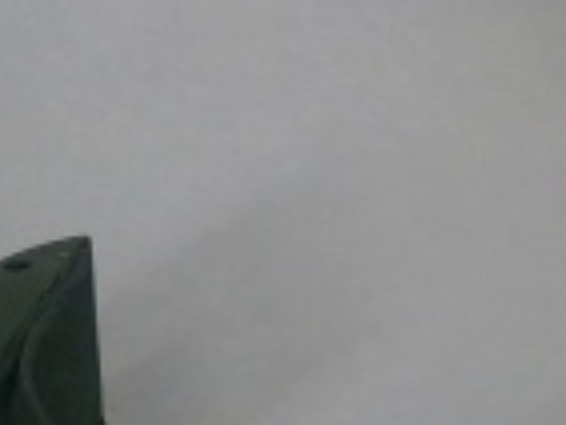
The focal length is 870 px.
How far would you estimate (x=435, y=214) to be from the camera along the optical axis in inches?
6.85

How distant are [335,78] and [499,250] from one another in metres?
0.05

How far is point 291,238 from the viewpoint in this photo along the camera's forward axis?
0.520 ft

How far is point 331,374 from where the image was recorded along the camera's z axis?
0.15 metres

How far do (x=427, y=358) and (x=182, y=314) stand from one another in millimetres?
46

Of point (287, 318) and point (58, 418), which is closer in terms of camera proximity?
point (58, 418)

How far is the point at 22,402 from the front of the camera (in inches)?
2.98

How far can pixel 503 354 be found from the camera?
165mm

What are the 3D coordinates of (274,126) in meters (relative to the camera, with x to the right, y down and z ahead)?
(-0.002, -0.016, 0.169)

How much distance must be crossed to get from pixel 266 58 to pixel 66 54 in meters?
0.04

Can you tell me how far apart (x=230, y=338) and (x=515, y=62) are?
0.10 meters

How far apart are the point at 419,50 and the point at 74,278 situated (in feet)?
0.39

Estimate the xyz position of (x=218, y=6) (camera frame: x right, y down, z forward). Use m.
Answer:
(-0.013, -0.041, 0.177)

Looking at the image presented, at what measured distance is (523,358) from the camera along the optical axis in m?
0.17

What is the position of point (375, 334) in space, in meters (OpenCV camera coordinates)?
(0.017, 0.022, 0.156)

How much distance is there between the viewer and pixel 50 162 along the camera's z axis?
0.483 feet

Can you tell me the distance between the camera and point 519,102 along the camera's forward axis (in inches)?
7.81

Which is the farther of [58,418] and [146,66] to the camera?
[146,66]

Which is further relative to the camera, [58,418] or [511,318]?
[511,318]

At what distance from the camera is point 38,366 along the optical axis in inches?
3.16

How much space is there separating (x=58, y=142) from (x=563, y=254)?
0.342 feet
